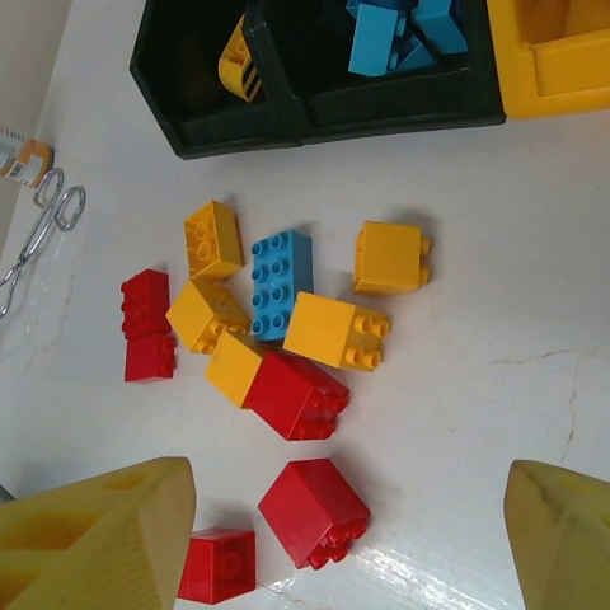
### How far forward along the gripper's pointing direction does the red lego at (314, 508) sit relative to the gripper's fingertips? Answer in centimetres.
9.5 cm

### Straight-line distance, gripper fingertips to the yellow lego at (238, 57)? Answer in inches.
13.4 in

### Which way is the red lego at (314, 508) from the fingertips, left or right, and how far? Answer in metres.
left by 0.016 m

